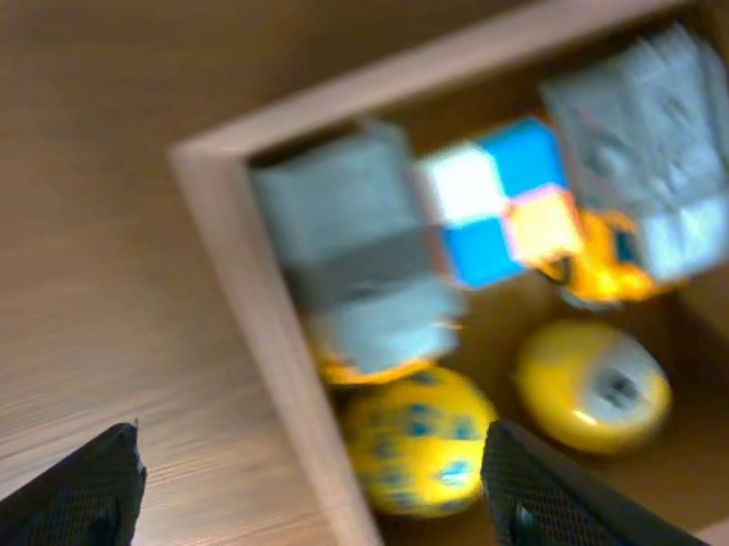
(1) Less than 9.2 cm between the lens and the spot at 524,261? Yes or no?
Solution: No
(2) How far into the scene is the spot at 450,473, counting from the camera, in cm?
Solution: The spot at 450,473 sits about 20.6 cm away.
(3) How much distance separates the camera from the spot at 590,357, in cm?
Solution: 23.5 cm or so.
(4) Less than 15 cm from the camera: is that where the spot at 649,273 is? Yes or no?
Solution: No
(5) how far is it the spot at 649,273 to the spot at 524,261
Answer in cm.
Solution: They're about 4.7 cm apart.
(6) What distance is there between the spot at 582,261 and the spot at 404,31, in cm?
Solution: Roughly 13.0 cm in a straight line.
